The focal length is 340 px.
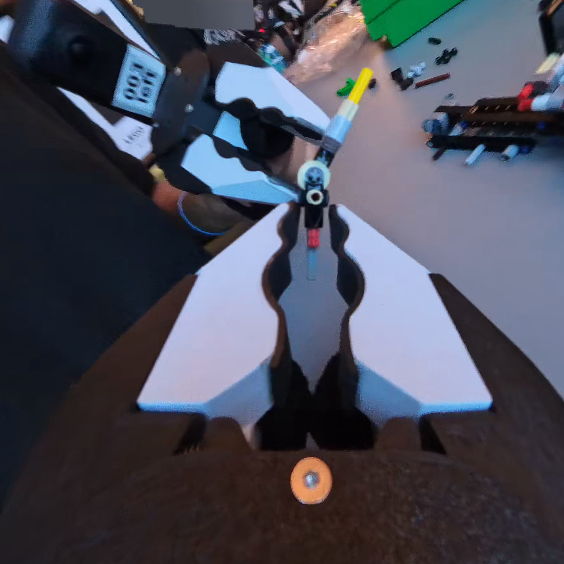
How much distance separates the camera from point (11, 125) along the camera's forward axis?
0.25 metres

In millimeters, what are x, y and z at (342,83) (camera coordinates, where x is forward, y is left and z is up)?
(496, -99, 314)

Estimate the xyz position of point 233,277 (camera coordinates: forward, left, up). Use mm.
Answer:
(96, 12, 2)

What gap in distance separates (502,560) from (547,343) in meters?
0.14

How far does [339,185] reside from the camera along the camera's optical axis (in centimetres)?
33.1

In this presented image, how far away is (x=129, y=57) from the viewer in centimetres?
20.9

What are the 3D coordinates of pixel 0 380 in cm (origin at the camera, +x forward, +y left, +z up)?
(21.6, 15.1, -5.0)

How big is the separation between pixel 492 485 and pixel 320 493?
0.081 ft

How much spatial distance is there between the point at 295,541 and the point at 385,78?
1.610 ft

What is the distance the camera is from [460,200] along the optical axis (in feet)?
0.72

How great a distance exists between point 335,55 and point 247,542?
2.182 ft

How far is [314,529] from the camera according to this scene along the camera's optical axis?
49 millimetres

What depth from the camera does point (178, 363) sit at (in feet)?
0.25

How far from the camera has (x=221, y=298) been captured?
90 mm

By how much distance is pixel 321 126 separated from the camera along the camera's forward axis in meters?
0.15

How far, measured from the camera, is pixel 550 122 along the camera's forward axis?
177 millimetres
